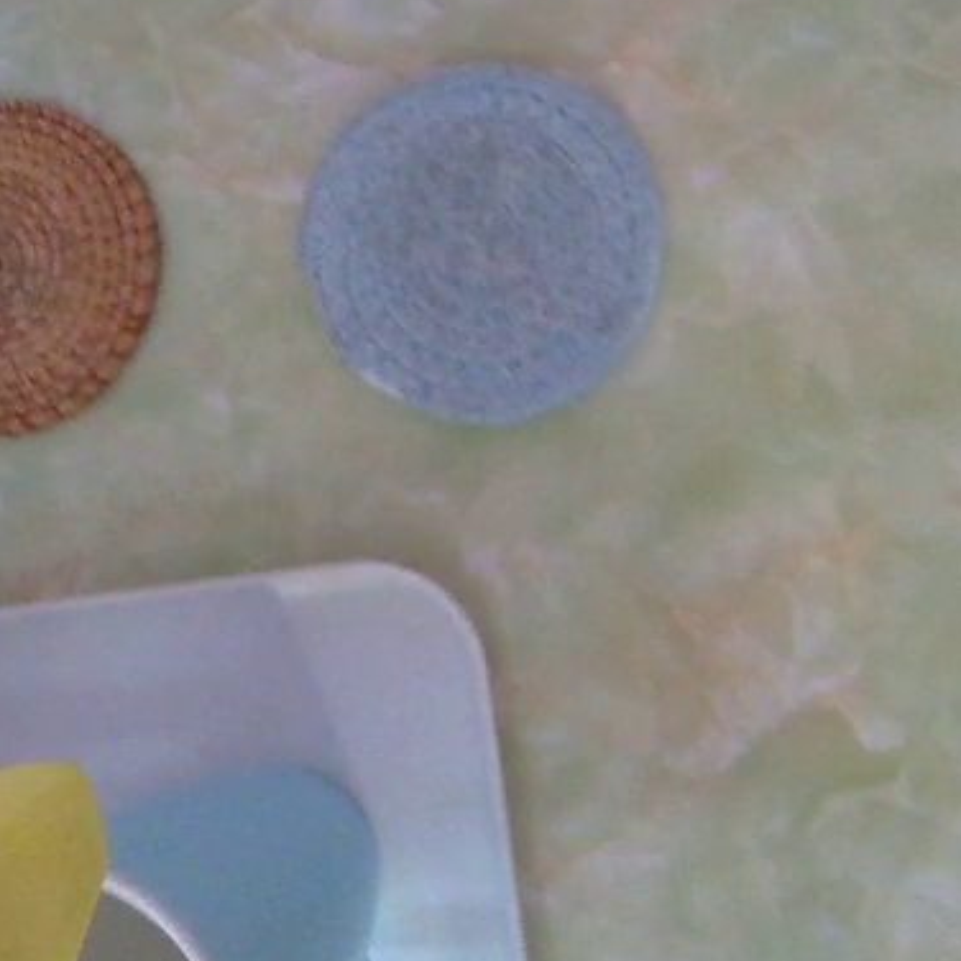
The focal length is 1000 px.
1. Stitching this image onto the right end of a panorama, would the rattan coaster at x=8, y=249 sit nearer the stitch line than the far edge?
yes
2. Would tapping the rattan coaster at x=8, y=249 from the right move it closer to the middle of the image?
no
